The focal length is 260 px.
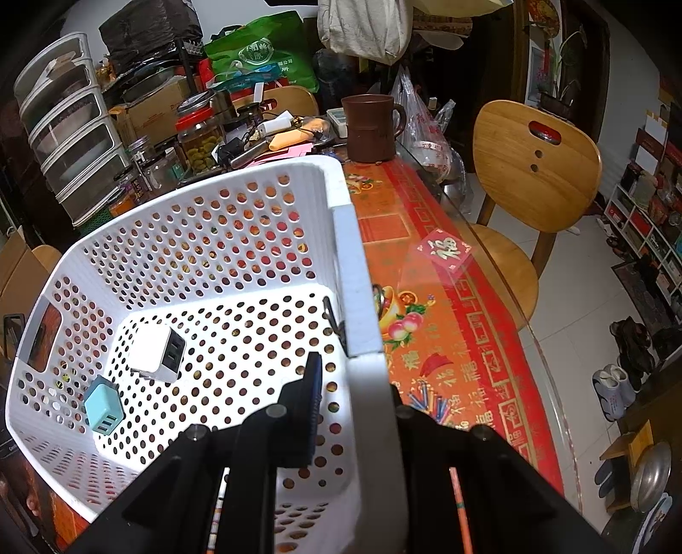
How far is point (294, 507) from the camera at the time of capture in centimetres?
12.6

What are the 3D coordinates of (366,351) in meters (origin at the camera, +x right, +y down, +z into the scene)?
(0.008, 0.016, 0.071)

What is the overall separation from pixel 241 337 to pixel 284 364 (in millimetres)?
48

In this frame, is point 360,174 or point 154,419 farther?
point 360,174

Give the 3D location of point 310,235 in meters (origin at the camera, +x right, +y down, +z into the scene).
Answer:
(-0.021, -0.045, 0.200)

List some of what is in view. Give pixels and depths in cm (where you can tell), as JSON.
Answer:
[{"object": "white adapter", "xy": [155, 351], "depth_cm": 18.0}, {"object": "blue adapter", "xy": [102, 405]}, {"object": "basket", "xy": [255, 221], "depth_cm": 19.0}]

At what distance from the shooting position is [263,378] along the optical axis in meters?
0.19

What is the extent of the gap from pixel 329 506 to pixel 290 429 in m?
0.11

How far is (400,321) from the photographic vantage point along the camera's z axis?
0.22 meters

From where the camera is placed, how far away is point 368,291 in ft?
0.27

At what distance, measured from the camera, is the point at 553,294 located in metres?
1.05

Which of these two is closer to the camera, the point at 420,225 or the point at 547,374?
the point at 547,374

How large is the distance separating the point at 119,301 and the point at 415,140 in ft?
2.41

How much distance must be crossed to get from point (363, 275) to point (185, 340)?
0.683 ft

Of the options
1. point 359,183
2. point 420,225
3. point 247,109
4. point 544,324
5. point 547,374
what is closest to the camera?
point 547,374

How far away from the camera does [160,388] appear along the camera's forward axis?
190 millimetres

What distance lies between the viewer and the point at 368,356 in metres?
0.07

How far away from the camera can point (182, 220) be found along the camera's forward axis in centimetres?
18.3
